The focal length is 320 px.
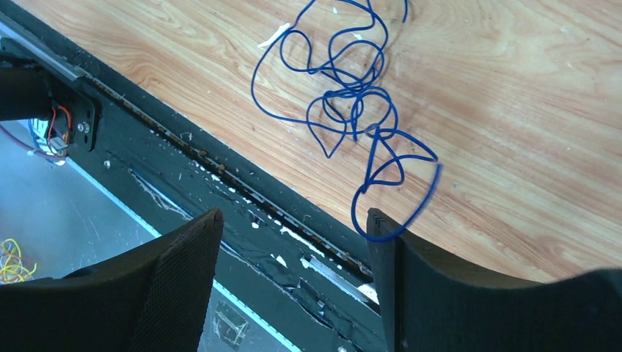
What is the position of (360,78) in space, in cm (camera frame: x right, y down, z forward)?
(3.9, -7.1, 23.4)

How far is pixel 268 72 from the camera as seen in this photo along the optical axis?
0.874 ft

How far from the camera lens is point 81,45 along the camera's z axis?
1.203 feet

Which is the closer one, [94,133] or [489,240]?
[489,240]

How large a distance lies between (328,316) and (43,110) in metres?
0.422

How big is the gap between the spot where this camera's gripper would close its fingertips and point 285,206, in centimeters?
15.3

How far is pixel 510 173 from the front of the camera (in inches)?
8.12

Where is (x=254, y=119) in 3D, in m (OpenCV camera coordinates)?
(-0.049, -0.050, 0.285)

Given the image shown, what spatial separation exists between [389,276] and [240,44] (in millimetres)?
238

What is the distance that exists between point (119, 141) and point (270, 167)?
0.698ft

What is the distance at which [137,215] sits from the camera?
0.395m

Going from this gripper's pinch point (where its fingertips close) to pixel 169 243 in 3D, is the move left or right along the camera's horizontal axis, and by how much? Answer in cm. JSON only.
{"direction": "left", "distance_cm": 3.7}

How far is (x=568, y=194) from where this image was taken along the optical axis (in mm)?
195

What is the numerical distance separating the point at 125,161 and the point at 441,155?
1.163 feet

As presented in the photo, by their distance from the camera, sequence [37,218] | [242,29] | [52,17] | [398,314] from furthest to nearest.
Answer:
1. [37,218]
2. [52,17]
3. [242,29]
4. [398,314]

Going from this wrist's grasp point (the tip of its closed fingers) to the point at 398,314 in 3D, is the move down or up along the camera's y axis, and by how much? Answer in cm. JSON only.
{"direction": "down", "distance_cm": 2.3}

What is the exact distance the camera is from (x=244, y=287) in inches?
13.48

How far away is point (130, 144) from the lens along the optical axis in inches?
14.57

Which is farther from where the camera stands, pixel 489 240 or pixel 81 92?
pixel 81 92

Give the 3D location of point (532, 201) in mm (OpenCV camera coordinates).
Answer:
(147, 18, 205)

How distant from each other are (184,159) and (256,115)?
109mm

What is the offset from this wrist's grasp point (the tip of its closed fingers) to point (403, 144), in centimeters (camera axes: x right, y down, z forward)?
(7.6, -4.2, 8.3)

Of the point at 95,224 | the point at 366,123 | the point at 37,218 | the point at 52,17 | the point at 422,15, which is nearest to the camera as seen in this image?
the point at 422,15

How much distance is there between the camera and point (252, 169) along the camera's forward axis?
30.7 centimetres

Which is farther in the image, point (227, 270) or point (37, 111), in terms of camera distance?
point (37, 111)

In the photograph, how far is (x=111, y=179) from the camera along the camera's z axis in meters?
0.400

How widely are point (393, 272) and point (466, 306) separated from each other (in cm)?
4.6
